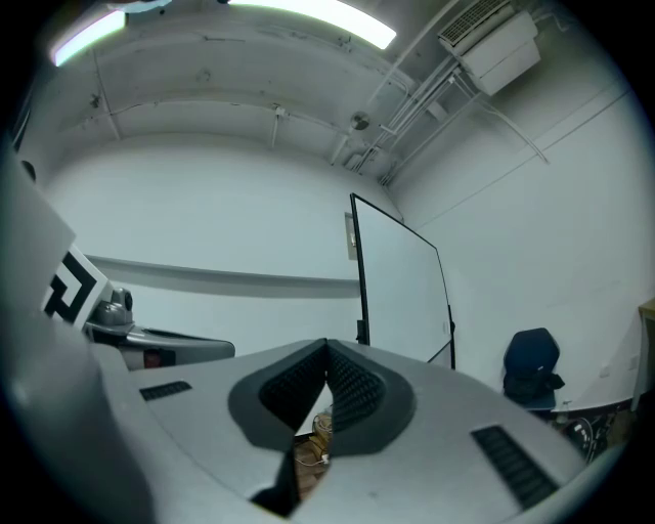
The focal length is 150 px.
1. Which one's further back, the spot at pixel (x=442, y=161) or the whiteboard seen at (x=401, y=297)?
spot at pixel (x=442, y=161)
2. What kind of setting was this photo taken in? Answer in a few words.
Indoor room with white walls
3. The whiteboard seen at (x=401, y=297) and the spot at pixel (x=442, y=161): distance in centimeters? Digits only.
189.0
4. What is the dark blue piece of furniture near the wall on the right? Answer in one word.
Chair
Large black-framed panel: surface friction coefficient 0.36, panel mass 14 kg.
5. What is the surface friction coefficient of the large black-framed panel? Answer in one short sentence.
The panel's surface friction coefficient is 0.36.
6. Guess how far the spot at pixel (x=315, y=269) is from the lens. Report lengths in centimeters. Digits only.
126.1
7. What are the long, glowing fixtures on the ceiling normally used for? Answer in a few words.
Lighting the room
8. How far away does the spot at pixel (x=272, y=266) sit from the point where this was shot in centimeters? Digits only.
110.0
